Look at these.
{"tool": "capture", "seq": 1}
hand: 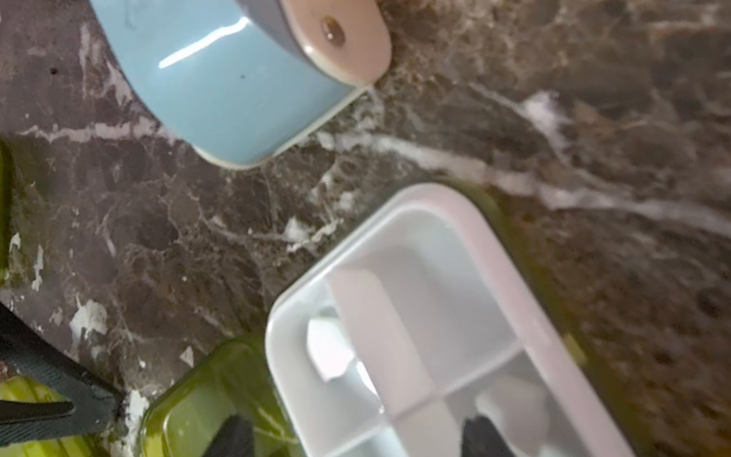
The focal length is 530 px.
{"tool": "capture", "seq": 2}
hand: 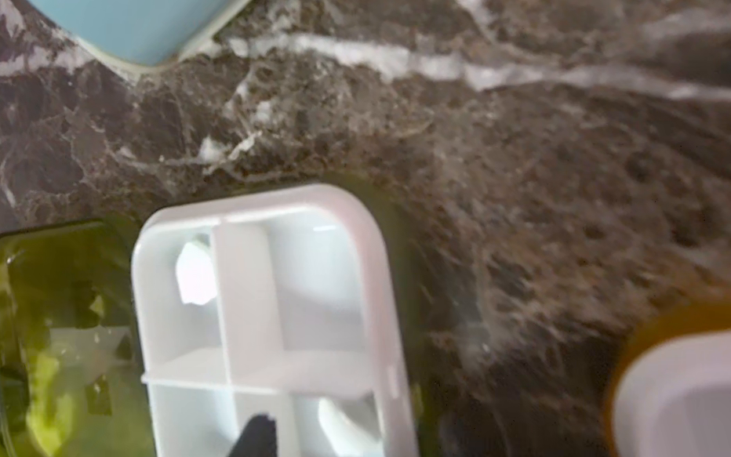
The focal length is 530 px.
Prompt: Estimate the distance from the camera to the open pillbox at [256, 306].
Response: I'd estimate 11.1 centimeters.

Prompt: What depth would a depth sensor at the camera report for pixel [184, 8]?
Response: I'd say 9.2 centimeters.

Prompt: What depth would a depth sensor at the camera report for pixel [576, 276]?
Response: The depth is 9.4 centimeters.

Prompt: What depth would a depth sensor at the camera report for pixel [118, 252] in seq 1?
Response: Close to 19.6 centimeters.

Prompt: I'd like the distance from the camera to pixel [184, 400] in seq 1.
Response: Looks like 17.9 centimeters.

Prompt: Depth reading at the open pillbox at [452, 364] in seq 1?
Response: 11.4 centimeters from the camera.

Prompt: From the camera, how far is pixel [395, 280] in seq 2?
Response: The camera is 11.1 centimeters from pixel [395, 280] in seq 2.

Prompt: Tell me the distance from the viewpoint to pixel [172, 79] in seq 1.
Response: That's 9.8 centimeters.

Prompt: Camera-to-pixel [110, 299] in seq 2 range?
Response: Somewhere near 14.2 centimeters.

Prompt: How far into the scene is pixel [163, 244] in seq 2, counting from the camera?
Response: Its depth is about 11.7 centimeters.

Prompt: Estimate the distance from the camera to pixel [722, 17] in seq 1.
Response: Estimated at 8.6 centimeters.

